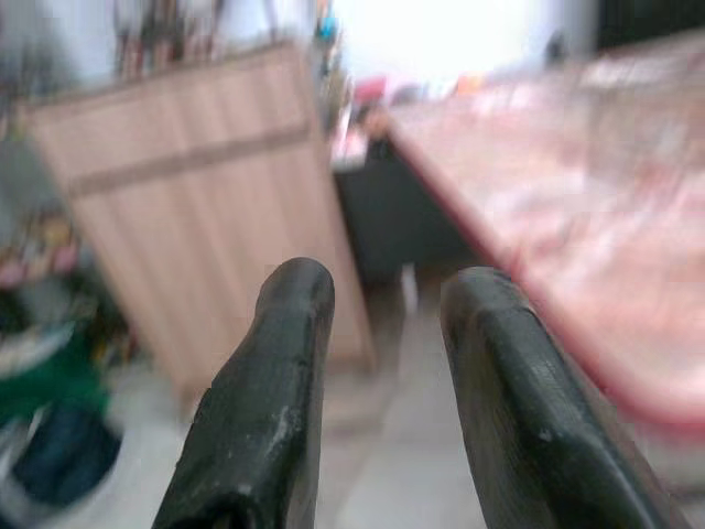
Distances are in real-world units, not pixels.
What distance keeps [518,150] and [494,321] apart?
0.481 m

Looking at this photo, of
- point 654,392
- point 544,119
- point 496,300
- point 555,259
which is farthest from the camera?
point 544,119

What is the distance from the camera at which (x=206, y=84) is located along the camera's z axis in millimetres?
870

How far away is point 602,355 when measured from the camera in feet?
0.696

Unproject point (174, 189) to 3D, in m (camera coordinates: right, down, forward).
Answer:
(-0.389, -0.158, 0.958)

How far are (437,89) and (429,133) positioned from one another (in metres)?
0.799

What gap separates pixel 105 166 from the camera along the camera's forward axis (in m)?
0.923

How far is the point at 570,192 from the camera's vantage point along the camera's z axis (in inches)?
14.95

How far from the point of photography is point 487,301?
0.273 feet

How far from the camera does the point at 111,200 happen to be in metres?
0.956

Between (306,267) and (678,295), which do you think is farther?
(678,295)

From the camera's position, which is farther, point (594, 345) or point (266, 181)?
point (266, 181)

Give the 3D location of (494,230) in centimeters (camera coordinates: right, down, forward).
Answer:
(10.6, -2.4, 34.4)

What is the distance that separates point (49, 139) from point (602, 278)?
1017 millimetres

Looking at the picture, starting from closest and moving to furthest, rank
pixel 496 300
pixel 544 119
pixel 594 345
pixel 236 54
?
1. pixel 496 300
2. pixel 594 345
3. pixel 544 119
4. pixel 236 54

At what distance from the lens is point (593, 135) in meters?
0.502

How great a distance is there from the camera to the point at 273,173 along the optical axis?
0.962 meters

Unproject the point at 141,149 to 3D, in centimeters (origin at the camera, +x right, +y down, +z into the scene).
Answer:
(-44.0, -23.2, 91.4)

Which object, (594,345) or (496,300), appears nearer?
(496,300)

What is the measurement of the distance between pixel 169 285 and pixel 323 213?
0.411 meters

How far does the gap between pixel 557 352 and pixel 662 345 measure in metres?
0.183

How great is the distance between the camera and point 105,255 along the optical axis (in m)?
1.012

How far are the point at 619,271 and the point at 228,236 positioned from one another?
879mm
